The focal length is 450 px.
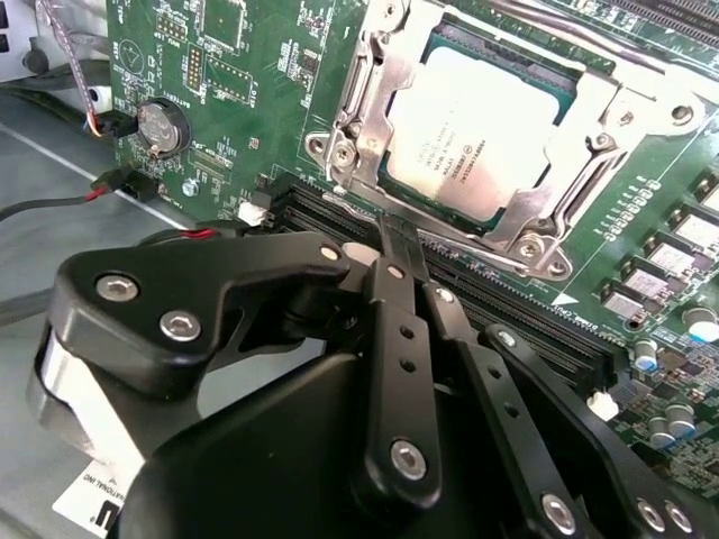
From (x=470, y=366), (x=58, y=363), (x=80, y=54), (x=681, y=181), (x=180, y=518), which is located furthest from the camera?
(x=80, y=54)

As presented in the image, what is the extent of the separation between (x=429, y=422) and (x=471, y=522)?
0.60 inches

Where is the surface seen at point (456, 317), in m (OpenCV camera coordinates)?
(0.026, 0.013, 0.117)

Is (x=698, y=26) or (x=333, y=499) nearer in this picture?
(x=333, y=499)

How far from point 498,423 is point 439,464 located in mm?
18

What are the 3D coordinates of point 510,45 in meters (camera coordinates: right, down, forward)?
(0.041, -0.059, 0.118)

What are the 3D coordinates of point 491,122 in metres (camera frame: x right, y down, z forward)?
(0.038, -0.041, 0.125)

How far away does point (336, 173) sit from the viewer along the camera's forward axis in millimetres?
160

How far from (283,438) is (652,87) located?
0.121m

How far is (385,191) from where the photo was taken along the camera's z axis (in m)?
0.152

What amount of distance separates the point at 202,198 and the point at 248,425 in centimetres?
15.3

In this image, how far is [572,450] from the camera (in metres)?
0.092

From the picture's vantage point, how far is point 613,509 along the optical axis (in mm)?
77

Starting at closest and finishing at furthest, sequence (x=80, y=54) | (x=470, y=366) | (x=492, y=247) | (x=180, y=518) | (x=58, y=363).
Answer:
(x=180, y=518) < (x=58, y=363) < (x=470, y=366) < (x=492, y=247) < (x=80, y=54)

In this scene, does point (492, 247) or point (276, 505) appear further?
point (492, 247)

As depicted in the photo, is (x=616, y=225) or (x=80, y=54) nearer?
(x=616, y=225)

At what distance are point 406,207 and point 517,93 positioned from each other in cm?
5.3

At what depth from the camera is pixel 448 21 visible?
0.119m

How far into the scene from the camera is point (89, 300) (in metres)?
0.067

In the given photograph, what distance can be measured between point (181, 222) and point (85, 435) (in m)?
0.143

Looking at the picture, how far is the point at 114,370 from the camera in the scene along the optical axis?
0.226 feet

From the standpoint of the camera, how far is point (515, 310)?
16.1 centimetres

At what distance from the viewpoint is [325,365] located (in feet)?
0.276
